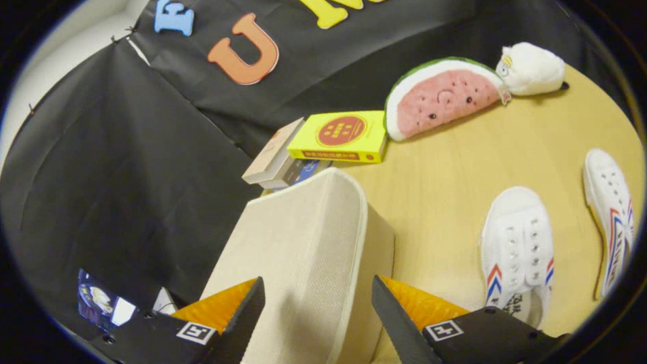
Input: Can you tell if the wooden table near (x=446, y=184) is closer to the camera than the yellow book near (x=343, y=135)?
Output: yep
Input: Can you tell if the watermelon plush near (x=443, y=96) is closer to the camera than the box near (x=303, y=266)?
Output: nope
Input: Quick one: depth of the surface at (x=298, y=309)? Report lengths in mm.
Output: about 143 mm
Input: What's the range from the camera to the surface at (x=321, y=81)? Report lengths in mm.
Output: about 723 mm
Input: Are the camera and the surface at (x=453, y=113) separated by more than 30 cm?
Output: yep
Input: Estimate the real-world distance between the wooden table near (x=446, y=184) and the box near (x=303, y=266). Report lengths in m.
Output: about 0.293 m
